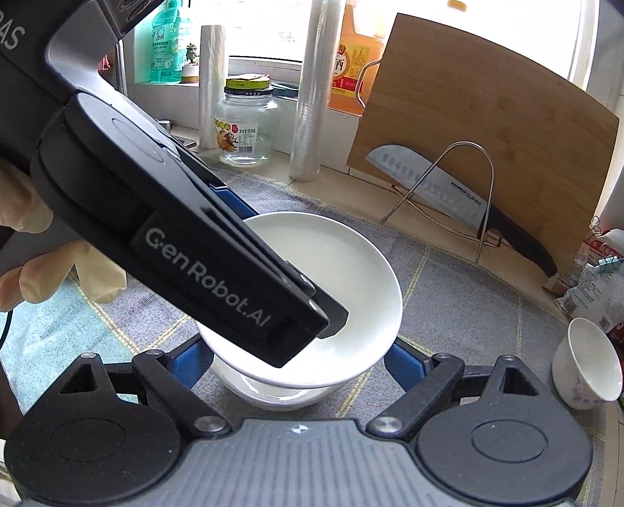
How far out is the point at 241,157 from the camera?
48.2 centimetres

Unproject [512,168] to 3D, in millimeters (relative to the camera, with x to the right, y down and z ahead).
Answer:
(257, -111, 312)

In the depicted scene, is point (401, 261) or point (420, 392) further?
point (401, 261)

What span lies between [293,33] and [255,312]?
0.711m

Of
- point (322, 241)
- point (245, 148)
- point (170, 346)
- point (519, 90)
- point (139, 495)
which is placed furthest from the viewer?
point (245, 148)

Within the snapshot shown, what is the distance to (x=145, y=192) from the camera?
4.8 cm

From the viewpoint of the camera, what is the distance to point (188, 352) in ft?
0.366

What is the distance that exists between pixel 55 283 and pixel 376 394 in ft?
0.742

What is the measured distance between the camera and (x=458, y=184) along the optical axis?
338 mm

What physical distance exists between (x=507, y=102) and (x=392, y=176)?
0.196 metres

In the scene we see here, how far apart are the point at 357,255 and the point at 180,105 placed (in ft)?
2.209

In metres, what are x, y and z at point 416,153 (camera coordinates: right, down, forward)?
(0.133, -0.128, 0.354)

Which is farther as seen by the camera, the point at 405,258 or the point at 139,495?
the point at 405,258

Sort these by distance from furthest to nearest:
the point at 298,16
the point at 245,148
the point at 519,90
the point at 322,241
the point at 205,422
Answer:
the point at 298,16
the point at 245,148
the point at 519,90
the point at 322,241
the point at 205,422

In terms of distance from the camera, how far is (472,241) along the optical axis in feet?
1.327

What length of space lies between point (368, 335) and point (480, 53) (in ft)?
1.285

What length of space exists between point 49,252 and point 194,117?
2.124ft

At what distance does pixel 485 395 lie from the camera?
0.209ft

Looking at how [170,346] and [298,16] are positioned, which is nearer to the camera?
[170,346]

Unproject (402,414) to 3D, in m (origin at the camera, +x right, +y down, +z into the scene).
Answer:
(0.021, 0.037, 0.059)

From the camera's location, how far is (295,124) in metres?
0.433

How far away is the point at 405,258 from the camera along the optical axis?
35.3 cm

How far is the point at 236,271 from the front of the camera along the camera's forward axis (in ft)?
0.196
